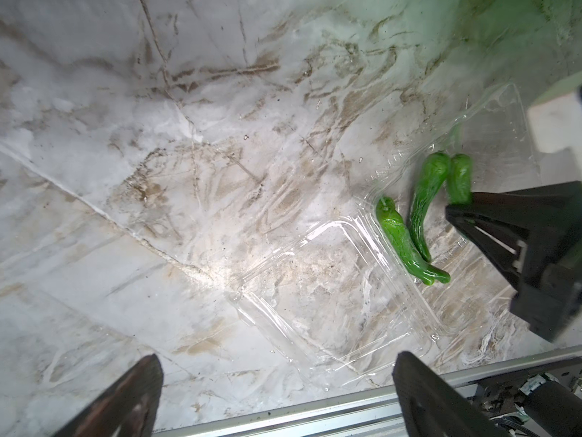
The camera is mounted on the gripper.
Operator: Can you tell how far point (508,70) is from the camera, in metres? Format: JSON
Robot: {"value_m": 0.241}
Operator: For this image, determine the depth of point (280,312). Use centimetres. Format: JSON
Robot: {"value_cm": 24.5}
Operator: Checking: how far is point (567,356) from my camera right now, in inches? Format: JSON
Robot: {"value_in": 15.8}
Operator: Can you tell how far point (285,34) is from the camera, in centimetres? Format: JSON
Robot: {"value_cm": 18.4}
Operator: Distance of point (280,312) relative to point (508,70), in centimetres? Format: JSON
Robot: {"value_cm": 30.2}
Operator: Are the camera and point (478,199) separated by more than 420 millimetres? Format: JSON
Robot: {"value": false}
